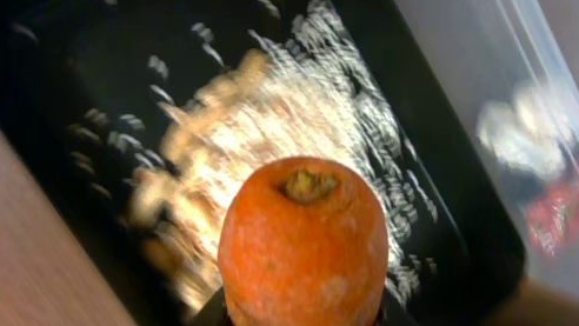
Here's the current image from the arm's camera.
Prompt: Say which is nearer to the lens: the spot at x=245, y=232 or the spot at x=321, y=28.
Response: The spot at x=245, y=232.

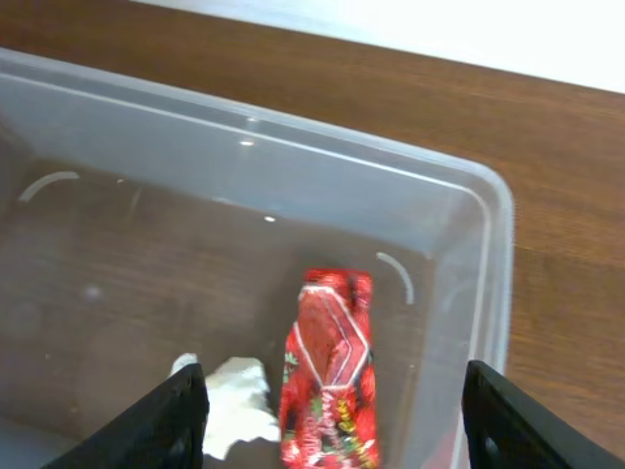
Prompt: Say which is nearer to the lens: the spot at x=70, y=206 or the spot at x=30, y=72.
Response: The spot at x=30, y=72.

